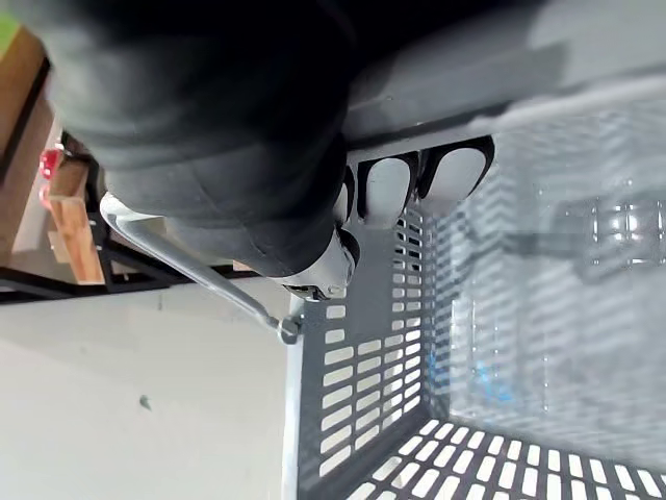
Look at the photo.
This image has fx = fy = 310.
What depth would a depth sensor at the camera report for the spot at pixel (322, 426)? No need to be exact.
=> 23 centimeters
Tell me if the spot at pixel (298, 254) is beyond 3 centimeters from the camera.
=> yes
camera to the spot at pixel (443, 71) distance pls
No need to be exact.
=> 6 centimeters
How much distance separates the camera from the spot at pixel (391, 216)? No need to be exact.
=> 11 centimeters
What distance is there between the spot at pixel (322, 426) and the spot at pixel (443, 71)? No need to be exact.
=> 23 centimeters
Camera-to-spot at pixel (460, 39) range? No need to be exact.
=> 6 centimeters
